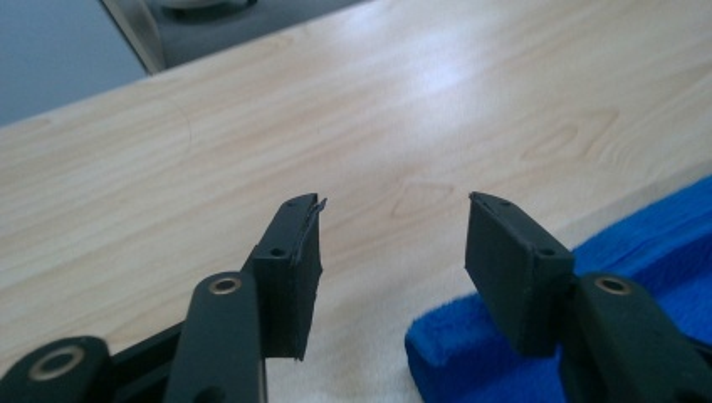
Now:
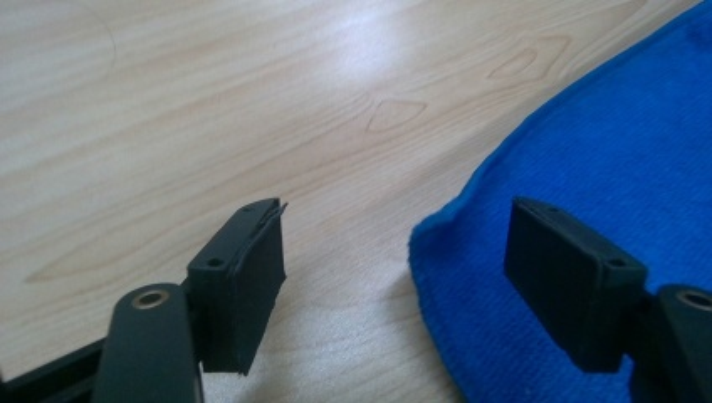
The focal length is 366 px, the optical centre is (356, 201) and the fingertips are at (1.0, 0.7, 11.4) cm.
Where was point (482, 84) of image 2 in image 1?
[514, 165]
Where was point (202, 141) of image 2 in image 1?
[246, 223]
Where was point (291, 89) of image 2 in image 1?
[327, 174]
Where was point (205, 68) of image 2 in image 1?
[258, 153]
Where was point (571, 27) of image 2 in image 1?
[620, 100]
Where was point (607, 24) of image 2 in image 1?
[664, 94]
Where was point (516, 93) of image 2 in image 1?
[551, 173]
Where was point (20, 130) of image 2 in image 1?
[115, 209]
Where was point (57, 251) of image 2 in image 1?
[124, 317]
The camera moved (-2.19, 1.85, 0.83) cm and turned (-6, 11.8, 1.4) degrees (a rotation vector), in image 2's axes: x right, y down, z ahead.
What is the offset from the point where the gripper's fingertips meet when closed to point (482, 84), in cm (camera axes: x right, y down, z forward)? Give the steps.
Match in image 1: (514, 165)
Lens distortion: small
With the camera's turn undone = (514, 165) rotated by (6, -11.8, -1.4) degrees = (431, 126)
Shift in x = 431 - 482 = -51 px
Pixels from centre = 431 - 356 = 75 px
Depth = (focal length × move right - pixels from centre × move ahead) / shift = (366 × (-2.19) - 75 × 0.83) / (-51) = (-801.54 - 62.25) / (-51) = -863.79 / (-51) = 16.9 cm
Right of the camera = (x - centre x) × depth / focal length = (482 - 356) × 16.9 / 366 = 5.8 cm
Down from the camera = (y - centre y) × depth / focal length = (84 - 201) × 16.9 / 366 = -5.4 cm
Offset = (right, down, depth) - fingertips = (5.8, -5.4, 16.9) - (1.0, 0.7, 11.4) = (4.8, -6.1, 5.5) cm
Is that point where the fingertips would close? no
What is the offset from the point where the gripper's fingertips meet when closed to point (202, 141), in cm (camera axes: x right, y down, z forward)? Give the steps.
Match in image 1: (246, 223)
Lens distortion: small
With the camera's turn undone = (246, 223) rotated by (6, -11.8, -1.4) degrees = (157, 189)
Shift in y = 189 - 141 = 48 px
Pixels from centre = 189 - 201 = -12 px
Depth = (focal length × move down - pixels from centre × move ahead) / shift = (366 × 1.85 - (-12) × 0.83) / 48 = (677.1 - (-9.96)) / 48 = 687.06 / 48 = 14.3 cm
Right of the camera = (x - centre x) × depth / focal length = (202 - 356) × 14.3 / 366 = -6.0 cm
Down from the camera = (y - centre y) × depth / focal length = (141 - 201) × 14.3 / 366 = -2.3 cm
Offset = (right, down, depth) - fingertips = (-6.0, -2.3, 14.3) - (1.0, 0.7, 11.4) = (-7.0, -3.0, 2.9) cm
Is that point where the fingertips would close? no
